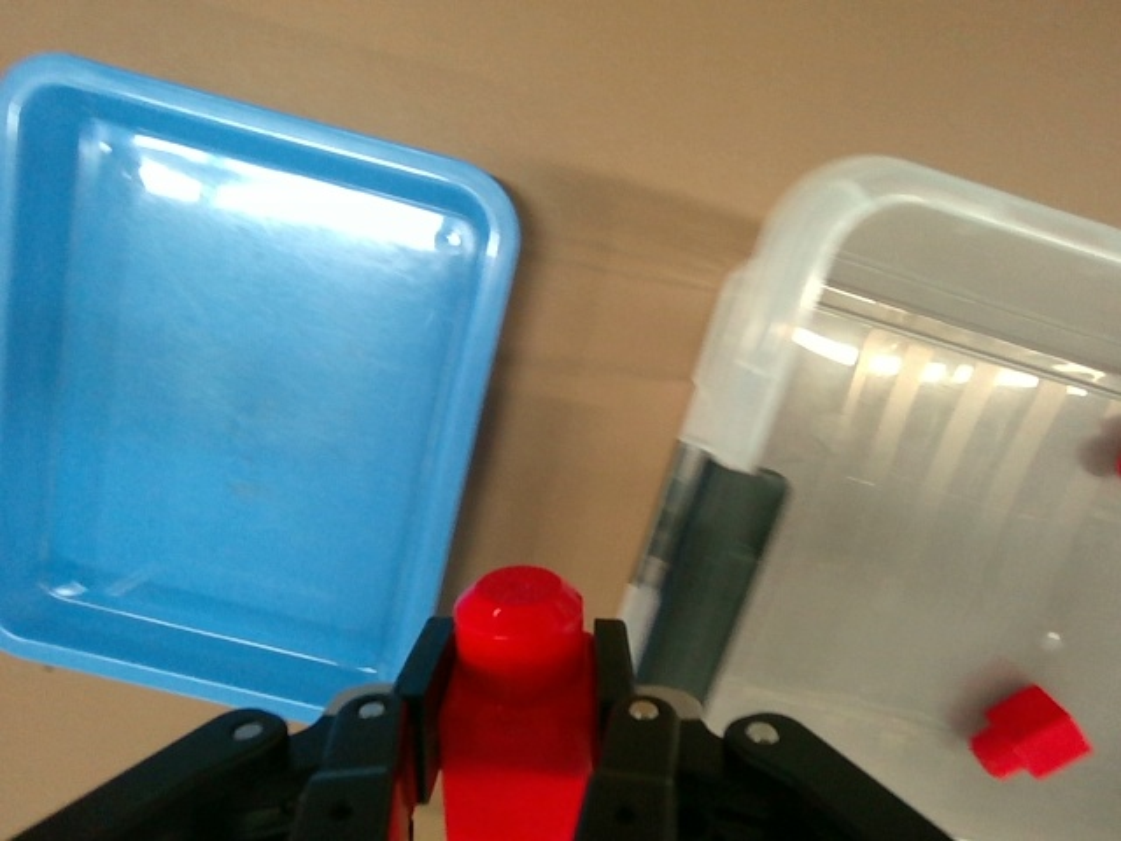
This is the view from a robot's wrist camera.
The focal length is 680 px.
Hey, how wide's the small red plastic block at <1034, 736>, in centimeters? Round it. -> 6 cm
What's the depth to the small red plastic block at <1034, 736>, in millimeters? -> 399 mm
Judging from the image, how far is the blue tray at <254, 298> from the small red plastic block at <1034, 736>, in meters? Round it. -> 0.52 m
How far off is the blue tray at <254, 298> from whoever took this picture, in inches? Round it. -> 15 in
